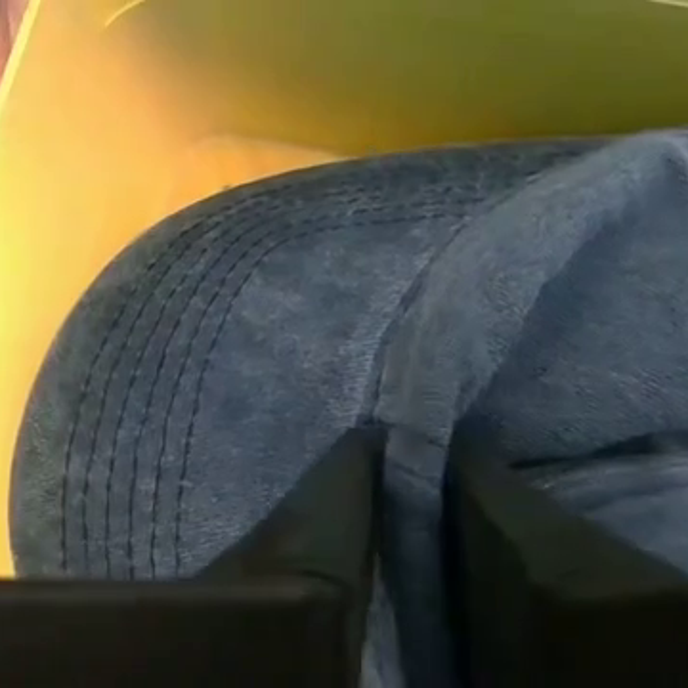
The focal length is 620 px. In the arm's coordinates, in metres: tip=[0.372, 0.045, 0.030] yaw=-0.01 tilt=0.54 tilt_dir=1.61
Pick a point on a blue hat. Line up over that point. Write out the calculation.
Blue hat: at (484, 325)
Where the gripper would land: (391, 453)
Offset right in the picture ≈ 0.013 m
Offset up in the picture ≈ 0.018 m
Picture right, in the arm's axes = (cos(yaw), sin(yaw)) = (cos(-0.01), sin(-0.01)) = (1.000, -0.010)
Picture up, in the arm's axes = (-sin(yaw), cos(yaw)) = (0.010, 1.000)
Move = offset right · picture right + offset up · picture up = 0.013 · (1.000, -0.010) + 0.018 · (0.010, 1.000) = (0.013, 0.018) m
Goal = tip + move = (0.372, 0.045) + (0.013, 0.018) = (0.385, 0.063) m
Distance to move = √(0.013² + 0.018²) = 0.022 m
Lined up to begin with (within 0.02 m)? 0.022 ≥ 0.02, so no
